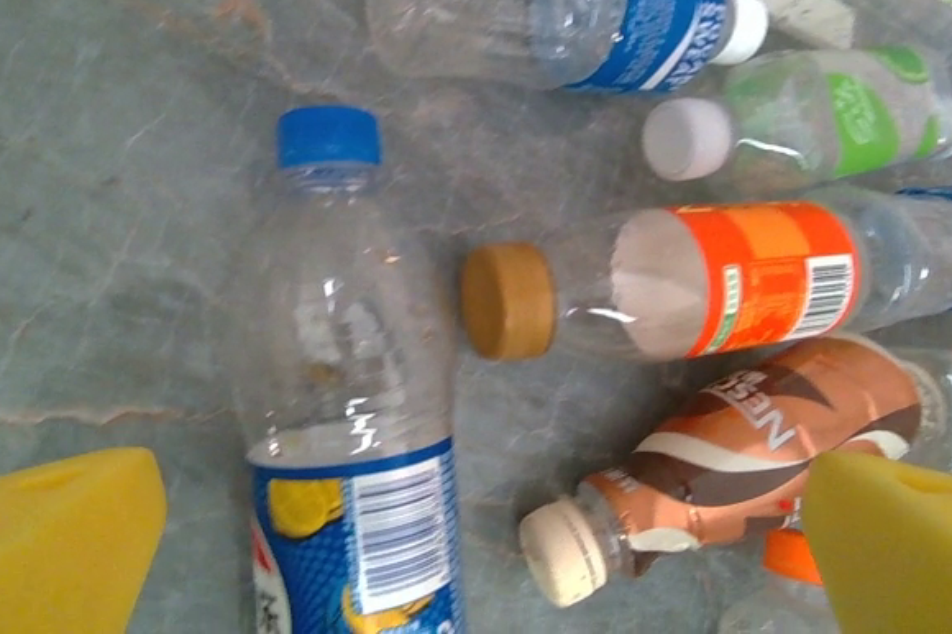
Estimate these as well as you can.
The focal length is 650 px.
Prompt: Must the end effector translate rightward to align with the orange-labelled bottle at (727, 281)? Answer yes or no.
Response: Yes

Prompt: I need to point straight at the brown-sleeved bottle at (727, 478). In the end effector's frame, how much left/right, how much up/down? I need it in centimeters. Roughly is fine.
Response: You'd move 9 cm right and 10 cm down.

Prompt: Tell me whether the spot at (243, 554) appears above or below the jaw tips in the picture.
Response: The spot at (243, 554) appears below the jaw tips in the picture.

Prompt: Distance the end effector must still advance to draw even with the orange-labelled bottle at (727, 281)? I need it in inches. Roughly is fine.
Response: 5 in or so.

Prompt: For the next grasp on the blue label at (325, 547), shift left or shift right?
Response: left

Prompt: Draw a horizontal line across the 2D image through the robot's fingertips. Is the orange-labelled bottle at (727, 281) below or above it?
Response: The orange-labelled bottle at (727, 281) appears above the robot's fingertips in the 2D image.

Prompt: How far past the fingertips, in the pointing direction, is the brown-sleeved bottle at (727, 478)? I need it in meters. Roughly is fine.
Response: 0.10 m in the pointing direction.

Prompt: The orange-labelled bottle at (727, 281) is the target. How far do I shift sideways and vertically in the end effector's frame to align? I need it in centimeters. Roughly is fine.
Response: Move 8 cm right and 4 cm down.

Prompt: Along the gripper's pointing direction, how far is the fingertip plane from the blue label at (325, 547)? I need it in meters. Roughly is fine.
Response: Approximately 0.04 m.

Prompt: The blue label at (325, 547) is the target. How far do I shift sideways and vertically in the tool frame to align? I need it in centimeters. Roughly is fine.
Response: Move 4 cm left and 6 cm down.

